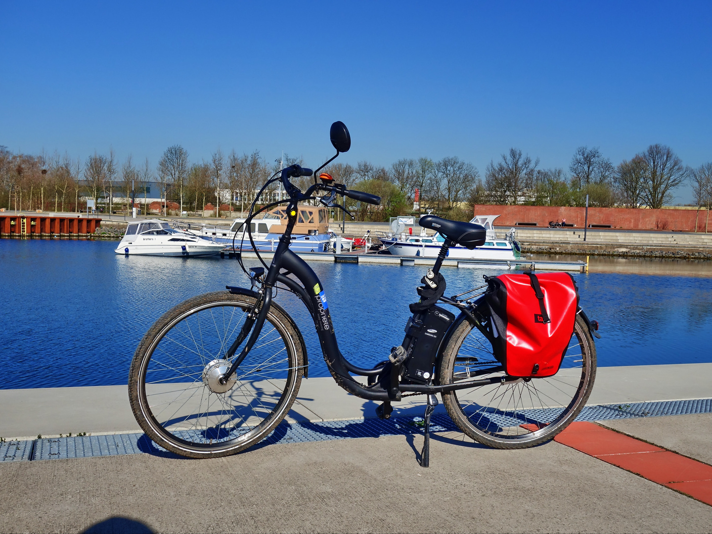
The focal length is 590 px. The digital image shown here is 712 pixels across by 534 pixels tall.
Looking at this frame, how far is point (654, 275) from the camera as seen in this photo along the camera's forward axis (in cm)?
2630

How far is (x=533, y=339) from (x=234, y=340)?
1660mm

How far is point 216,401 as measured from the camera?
4.10m

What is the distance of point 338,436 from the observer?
3541 millimetres

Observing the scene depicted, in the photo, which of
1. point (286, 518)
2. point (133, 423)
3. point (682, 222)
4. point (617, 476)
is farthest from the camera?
point (682, 222)

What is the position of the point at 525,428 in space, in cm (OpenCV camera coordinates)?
(104, 99, 365)

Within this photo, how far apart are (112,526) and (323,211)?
34.1 metres

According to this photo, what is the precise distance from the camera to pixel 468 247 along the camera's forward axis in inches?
139

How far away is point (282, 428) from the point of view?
12.0ft

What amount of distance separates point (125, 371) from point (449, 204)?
70823 mm

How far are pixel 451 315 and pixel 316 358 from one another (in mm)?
5106

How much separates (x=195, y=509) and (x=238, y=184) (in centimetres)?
6625

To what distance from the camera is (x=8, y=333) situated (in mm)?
9552

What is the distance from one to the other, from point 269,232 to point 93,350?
23.7m

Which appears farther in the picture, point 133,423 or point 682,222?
point 682,222

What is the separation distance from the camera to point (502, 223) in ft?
202

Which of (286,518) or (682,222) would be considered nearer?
(286,518)

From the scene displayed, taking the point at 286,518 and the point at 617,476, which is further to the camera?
the point at 617,476

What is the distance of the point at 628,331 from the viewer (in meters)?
11.8

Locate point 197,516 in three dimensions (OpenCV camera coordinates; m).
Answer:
(-0.64, 1.01, 2.38)

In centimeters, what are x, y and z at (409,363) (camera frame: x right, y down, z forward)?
(30, 54, 331)

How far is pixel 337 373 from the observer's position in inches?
127

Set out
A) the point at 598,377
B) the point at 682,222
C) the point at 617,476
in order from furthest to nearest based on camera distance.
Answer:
the point at 682,222
the point at 598,377
the point at 617,476
